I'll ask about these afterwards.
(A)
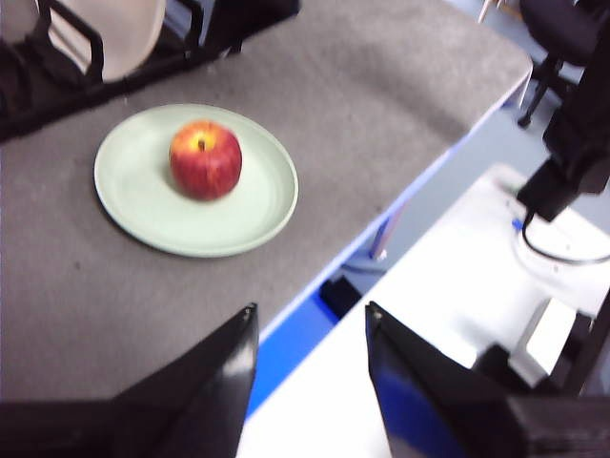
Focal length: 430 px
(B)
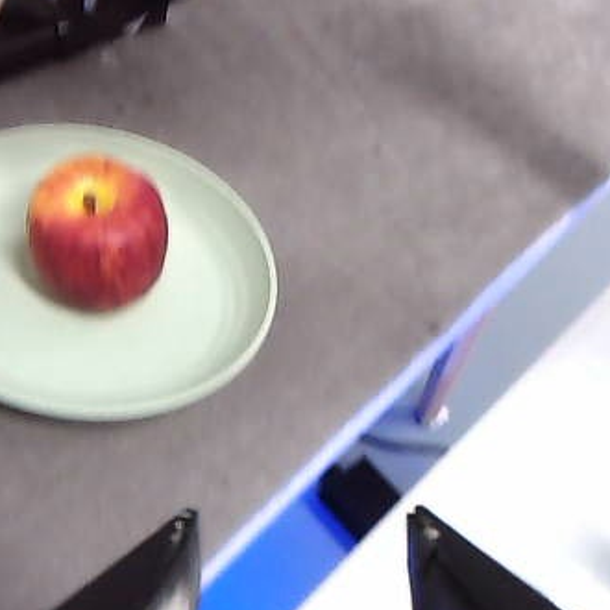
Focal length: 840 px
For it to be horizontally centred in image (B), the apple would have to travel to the right.
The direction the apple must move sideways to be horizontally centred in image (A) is right.
